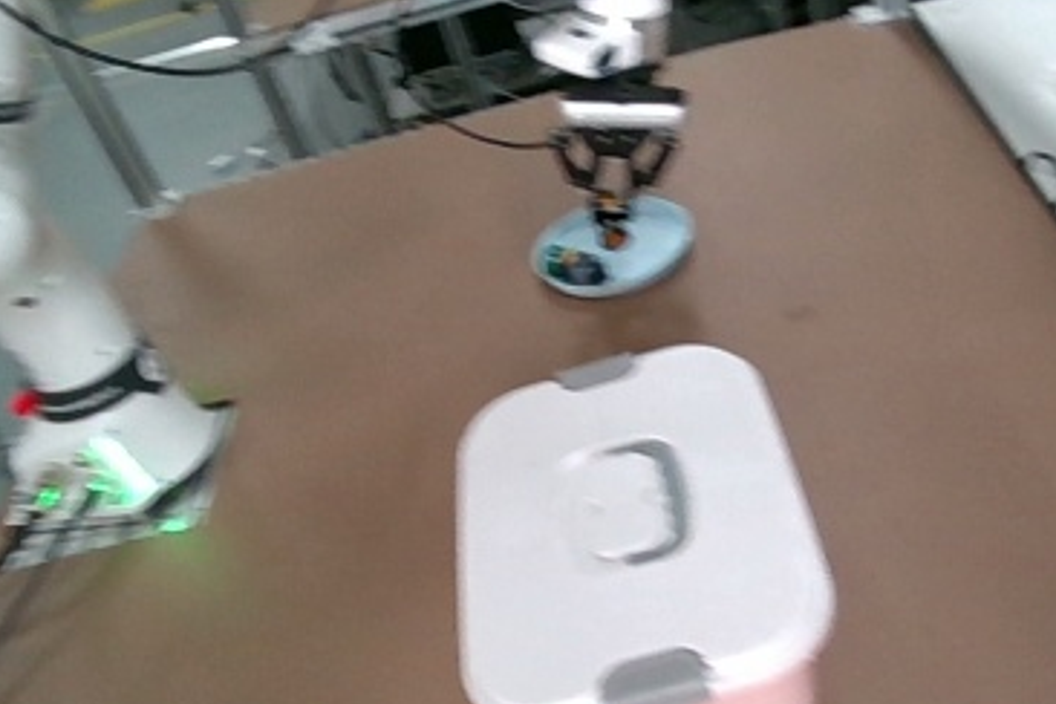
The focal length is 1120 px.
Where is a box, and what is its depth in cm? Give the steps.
Pixel: (644, 590)
Endpoints: (461, 618), (814, 529)
Size in the image = √((814 - 461)² + (618 - 529)²) = 364 px
True size ≈ 23.9 cm
Distance from the camera = focal length × true size / size in the image = 1120 × 23.9 / 364 = 73.5 cm
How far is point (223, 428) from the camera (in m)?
1.253
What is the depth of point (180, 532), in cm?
113.7
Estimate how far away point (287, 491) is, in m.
1.142
